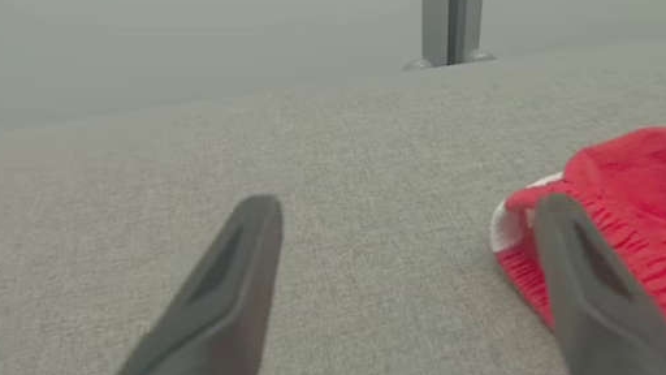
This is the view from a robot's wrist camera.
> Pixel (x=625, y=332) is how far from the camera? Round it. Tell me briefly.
Pixel (x=625, y=332) appears at a camera distance of 0.07 meters.
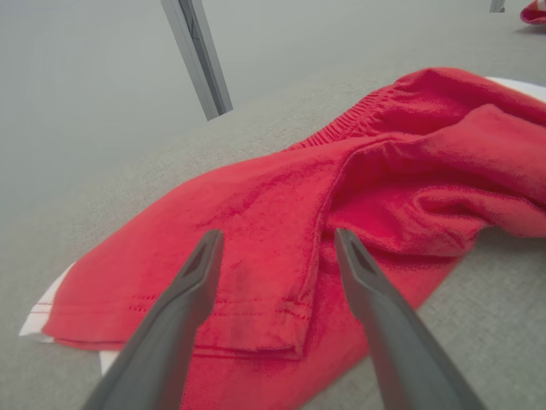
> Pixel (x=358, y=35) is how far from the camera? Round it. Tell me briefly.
Pixel (x=358, y=35) appears at a camera distance of 0.71 meters.
